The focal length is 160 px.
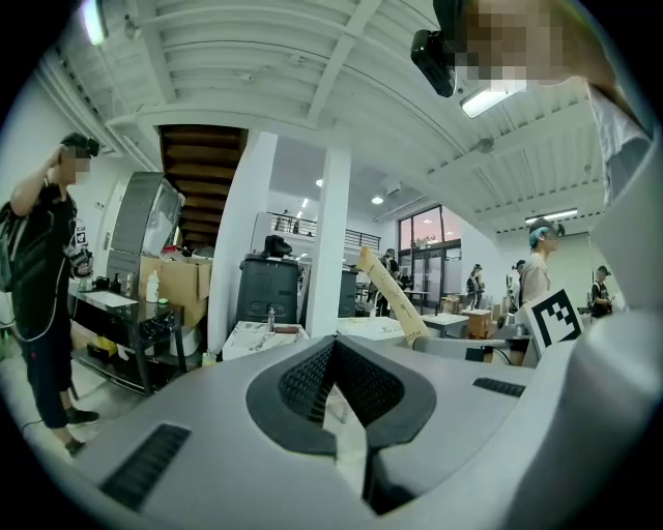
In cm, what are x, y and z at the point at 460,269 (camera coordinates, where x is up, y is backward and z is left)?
(-31.3, -468.1, -457.2)

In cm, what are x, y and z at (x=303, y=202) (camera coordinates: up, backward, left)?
(261.7, -665.4, 131.6)

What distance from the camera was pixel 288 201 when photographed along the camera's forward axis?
6441 millimetres

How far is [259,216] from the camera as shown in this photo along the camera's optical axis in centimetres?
255.3

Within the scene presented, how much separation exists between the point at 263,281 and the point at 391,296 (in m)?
1.35

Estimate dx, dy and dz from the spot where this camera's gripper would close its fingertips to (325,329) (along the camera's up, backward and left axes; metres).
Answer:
(-0.508, -1.100, 0.063)

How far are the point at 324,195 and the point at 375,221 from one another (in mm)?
7195

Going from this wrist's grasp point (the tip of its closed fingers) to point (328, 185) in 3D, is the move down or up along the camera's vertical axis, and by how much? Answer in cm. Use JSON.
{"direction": "up", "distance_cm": 73.3}

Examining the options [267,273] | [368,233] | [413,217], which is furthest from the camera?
[368,233]

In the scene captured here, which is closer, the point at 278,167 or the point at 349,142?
the point at 349,142

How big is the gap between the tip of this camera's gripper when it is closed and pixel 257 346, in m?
1.08

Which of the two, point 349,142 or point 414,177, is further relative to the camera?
point 414,177

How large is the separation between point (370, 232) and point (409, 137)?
672.4cm

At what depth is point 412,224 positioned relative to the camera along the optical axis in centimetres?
701.2

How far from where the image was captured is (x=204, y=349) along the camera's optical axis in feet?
3.96

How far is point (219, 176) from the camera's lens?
5.672 ft

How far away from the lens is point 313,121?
129.5cm

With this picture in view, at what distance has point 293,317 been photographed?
1.45 meters

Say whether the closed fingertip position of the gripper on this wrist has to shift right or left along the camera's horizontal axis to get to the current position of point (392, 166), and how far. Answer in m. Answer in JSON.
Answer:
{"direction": "right", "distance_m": 0.760}

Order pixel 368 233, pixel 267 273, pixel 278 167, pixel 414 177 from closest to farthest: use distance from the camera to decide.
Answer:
pixel 267 273
pixel 414 177
pixel 278 167
pixel 368 233

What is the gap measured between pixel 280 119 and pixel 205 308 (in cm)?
193.0

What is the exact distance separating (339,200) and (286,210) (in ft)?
18.64

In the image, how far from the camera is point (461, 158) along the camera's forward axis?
4.953 feet

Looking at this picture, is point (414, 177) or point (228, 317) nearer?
point (228, 317)

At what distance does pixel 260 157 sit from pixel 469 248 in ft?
20.62

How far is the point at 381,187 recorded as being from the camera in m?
6.03

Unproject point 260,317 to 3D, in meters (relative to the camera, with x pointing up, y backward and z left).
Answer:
(-0.513, -1.301, 0.653)
